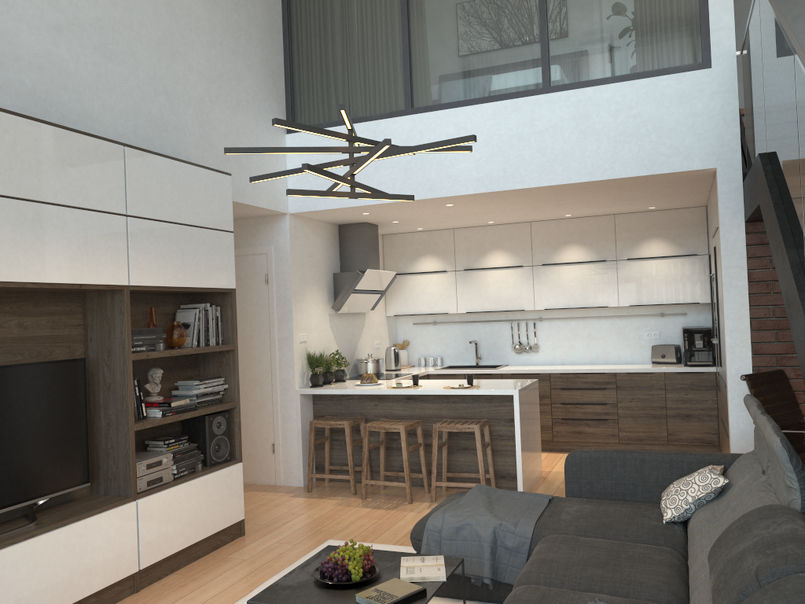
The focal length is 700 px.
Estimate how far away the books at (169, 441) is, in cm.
439.2
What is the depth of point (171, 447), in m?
4.380
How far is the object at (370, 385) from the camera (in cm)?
626.8
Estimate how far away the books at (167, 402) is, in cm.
433.3
